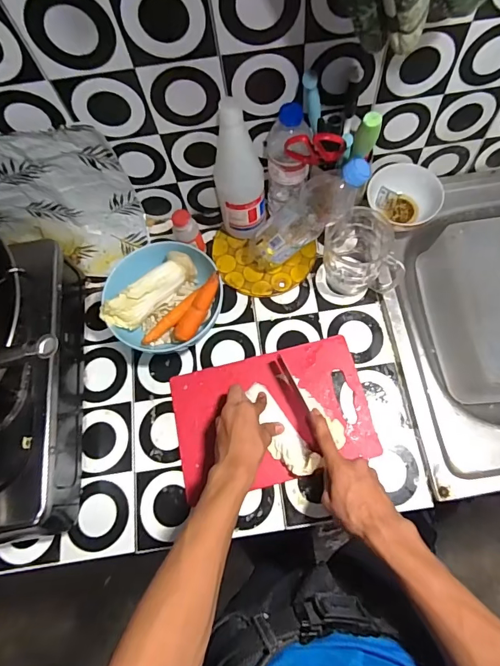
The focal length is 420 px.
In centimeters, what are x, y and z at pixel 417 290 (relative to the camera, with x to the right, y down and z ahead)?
(30.4, -7.9, 73.3)

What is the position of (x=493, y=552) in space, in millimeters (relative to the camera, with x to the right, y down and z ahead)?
(669, 598, 1147)

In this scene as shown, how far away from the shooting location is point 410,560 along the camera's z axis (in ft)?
1.329

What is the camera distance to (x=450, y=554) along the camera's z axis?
1138 mm

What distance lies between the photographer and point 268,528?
22.22 inches

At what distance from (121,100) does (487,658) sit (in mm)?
666

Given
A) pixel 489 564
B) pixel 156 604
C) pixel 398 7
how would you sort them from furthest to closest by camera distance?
pixel 489 564
pixel 156 604
pixel 398 7

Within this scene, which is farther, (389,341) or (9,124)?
(389,341)

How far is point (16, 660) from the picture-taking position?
1143 millimetres

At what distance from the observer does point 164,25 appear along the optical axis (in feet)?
1.390

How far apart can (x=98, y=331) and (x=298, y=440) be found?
14.16 inches

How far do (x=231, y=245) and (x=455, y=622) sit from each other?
556 millimetres

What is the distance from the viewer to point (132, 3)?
40.0cm

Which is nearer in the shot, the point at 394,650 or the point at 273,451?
the point at 394,650

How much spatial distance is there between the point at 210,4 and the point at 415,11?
8.79 inches

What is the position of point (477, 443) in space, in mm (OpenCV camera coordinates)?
(309, 148, 558)

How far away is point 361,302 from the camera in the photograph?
65.0cm

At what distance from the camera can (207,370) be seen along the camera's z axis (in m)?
0.641

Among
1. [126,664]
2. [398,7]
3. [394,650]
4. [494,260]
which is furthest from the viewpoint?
[494,260]

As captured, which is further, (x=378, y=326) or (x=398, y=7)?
(x=378, y=326)

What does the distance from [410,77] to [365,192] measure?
16.5cm

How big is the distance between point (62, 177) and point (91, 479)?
43.1cm

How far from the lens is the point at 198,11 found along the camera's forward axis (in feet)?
1.353
